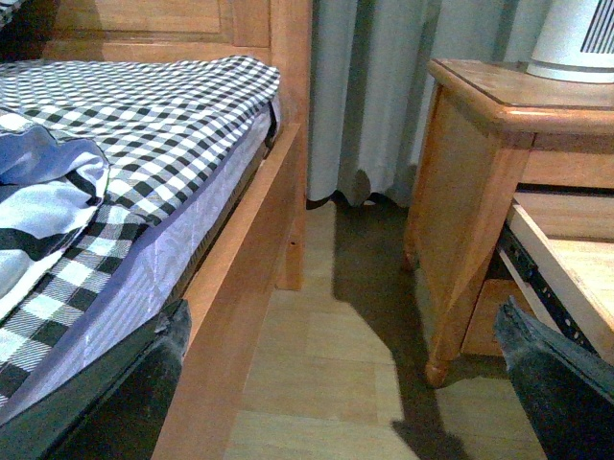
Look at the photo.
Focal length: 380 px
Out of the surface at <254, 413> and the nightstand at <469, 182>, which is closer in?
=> the nightstand at <469, 182>
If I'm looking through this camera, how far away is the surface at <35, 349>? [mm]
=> 141 mm
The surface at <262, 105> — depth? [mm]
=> 479 mm
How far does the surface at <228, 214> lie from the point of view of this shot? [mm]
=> 381 mm
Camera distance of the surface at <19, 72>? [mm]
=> 529 mm
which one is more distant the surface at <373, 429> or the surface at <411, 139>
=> the surface at <411, 139>
